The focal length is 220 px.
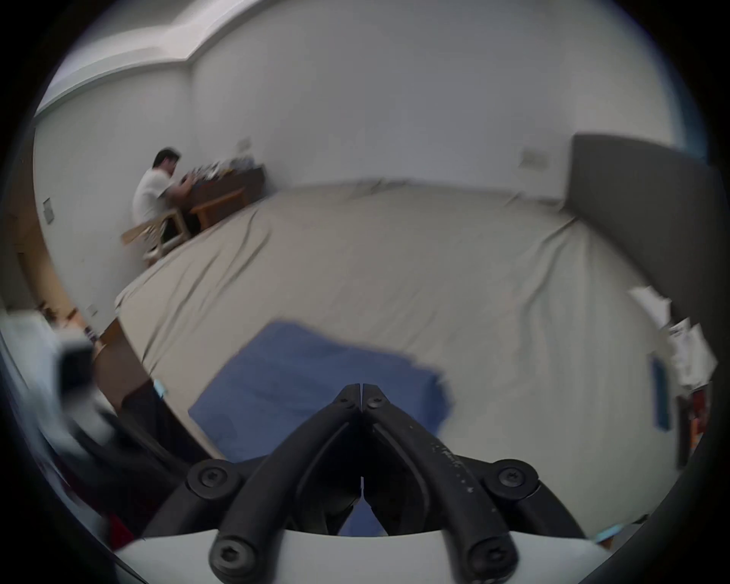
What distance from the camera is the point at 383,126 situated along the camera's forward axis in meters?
1.070

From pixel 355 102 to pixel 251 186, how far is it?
1.004 m

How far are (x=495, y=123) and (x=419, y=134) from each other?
0.465 metres

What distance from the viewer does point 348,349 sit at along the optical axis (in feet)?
0.849

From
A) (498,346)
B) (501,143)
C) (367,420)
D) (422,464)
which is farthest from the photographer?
(501,143)

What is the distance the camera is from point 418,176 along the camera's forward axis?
107.7 cm

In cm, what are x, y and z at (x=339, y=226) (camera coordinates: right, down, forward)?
(-7.2, -18.3, 57.7)

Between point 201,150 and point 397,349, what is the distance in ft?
8.774

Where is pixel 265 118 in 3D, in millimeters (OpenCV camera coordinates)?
(-801, -1390, 1234)

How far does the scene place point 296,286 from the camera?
380 millimetres

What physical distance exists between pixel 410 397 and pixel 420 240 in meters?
0.354

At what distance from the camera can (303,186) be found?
4.065ft

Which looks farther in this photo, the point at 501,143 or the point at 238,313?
the point at 501,143

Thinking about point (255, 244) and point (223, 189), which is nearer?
point (255, 244)

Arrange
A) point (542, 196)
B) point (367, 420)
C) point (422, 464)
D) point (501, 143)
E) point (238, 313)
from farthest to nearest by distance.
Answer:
point (501, 143) > point (542, 196) > point (238, 313) > point (367, 420) > point (422, 464)

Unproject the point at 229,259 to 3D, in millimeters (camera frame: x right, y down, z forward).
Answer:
(-377, -93, 522)

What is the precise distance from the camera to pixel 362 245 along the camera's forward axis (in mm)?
468

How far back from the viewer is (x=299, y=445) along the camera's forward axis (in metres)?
0.057

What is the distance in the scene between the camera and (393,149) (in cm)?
115.0

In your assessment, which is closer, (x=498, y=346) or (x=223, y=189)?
(x=498, y=346)

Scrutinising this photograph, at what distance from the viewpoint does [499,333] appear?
0.801 ft

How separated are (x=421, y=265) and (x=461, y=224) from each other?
232 millimetres

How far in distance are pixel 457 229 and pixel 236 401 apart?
0.556 m
